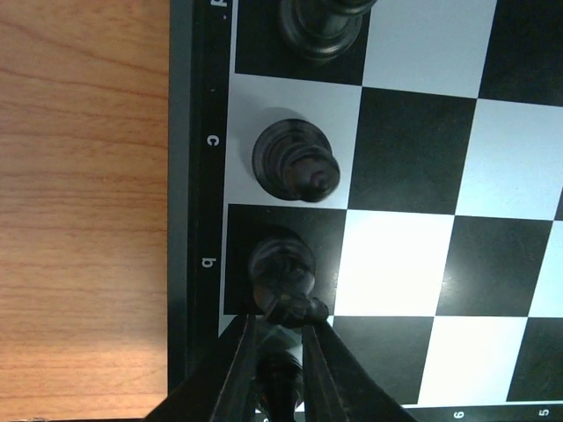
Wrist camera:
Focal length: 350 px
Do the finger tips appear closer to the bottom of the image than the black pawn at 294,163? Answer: yes
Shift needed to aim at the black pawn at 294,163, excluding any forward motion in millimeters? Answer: right by 2 mm, then up by 54 mm
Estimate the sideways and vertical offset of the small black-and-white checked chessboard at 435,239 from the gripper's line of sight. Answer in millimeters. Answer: right by 44 mm, then up by 23 mm
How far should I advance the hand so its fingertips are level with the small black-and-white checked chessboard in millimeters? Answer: 13 mm
